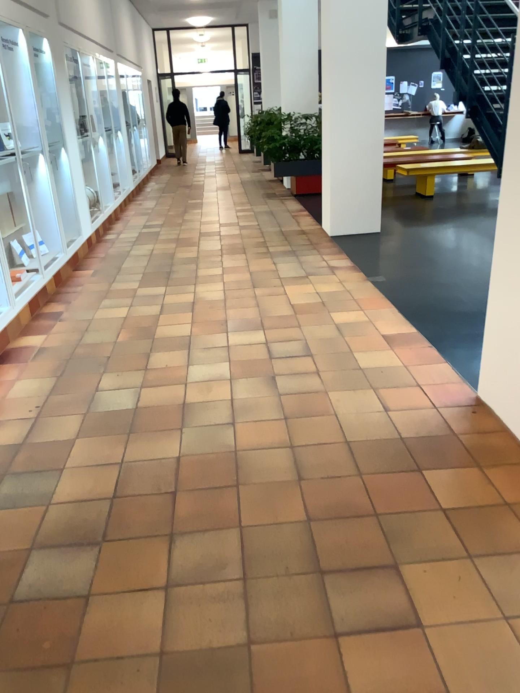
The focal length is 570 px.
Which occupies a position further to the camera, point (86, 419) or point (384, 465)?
point (86, 419)

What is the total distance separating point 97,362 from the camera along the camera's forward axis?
11.6 ft

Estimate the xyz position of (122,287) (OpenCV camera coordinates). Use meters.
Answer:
(-1.17, -0.44, 4.91)

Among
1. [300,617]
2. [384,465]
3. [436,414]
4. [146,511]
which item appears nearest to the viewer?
[300,617]

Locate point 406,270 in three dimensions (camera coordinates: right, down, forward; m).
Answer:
(1.25, -0.58, 4.86)

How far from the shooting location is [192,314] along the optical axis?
4227 millimetres

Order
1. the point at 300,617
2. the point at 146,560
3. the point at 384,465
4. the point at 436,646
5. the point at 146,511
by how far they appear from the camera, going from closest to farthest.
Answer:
1. the point at 436,646
2. the point at 300,617
3. the point at 146,560
4. the point at 146,511
5. the point at 384,465

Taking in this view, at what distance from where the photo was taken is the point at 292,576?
1871 mm

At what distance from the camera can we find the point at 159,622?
173 cm

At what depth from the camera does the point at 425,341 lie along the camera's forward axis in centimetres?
357

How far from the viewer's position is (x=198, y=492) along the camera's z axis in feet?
7.54

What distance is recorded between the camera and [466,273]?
15.5ft

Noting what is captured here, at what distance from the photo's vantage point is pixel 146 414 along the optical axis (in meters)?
2.90

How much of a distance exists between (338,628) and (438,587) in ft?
1.17

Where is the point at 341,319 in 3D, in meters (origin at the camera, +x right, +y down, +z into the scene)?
(0.57, -0.13, 3.97)

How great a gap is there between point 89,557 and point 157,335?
2042 millimetres

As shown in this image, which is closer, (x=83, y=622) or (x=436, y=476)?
(x=83, y=622)

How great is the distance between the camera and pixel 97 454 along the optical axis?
2588 millimetres

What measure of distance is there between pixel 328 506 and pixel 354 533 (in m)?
0.17

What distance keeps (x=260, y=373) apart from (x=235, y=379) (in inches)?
5.8

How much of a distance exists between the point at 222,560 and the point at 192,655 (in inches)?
14.8

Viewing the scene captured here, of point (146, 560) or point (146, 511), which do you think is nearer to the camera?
point (146, 560)

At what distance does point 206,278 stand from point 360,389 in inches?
90.8
